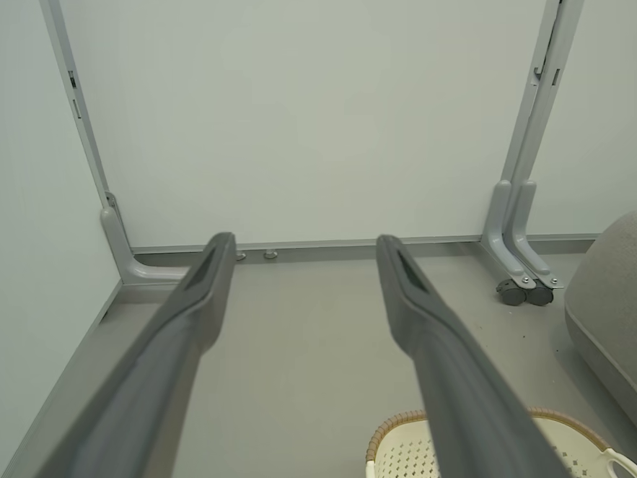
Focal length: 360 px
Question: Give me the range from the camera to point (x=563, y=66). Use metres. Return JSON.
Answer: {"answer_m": 0.760}

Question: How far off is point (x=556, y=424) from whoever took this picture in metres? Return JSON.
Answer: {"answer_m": 0.459}

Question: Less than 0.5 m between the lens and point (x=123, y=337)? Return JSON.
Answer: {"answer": false}

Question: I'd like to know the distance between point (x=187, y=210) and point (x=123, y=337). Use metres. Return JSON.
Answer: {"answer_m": 0.316}

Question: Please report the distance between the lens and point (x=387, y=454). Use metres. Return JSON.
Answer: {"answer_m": 0.460}

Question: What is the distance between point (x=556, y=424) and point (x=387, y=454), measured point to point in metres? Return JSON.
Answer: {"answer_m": 0.217}

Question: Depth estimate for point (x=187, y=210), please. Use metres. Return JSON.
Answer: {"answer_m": 0.839}

